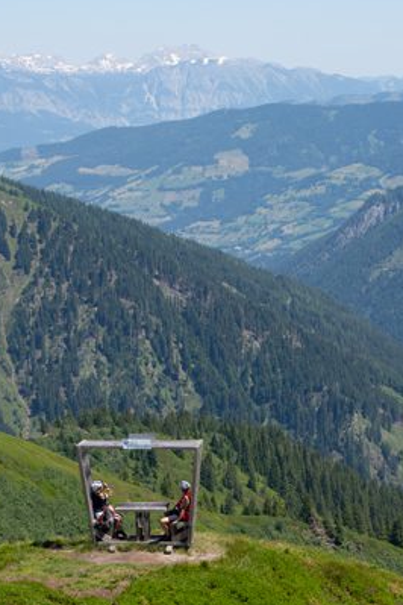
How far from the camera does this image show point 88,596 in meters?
45.2

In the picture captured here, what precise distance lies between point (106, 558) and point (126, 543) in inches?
79.2

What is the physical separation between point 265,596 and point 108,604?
7.82 m

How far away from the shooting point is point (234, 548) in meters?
54.4

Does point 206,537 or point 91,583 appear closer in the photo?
point 91,583

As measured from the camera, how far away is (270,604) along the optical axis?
47.0 meters

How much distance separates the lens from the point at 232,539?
5663 centimetres

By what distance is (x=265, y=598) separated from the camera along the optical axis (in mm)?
47409

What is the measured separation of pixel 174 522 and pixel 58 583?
7.94 meters

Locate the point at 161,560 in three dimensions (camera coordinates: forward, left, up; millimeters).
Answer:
(51858, 2062, -13132)

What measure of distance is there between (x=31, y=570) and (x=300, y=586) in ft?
44.1

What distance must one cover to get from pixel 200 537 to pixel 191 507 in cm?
480

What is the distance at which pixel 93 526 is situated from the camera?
54.2 metres

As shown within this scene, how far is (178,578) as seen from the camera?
47911 mm

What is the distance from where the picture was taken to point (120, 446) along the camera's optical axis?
175 ft

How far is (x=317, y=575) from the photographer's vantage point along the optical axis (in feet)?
178

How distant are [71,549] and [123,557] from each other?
13.2 ft

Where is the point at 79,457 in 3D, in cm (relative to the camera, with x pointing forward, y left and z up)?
(5250, 635, -805)

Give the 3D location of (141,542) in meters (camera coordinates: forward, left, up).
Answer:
(54.59, 3.23, -12.87)
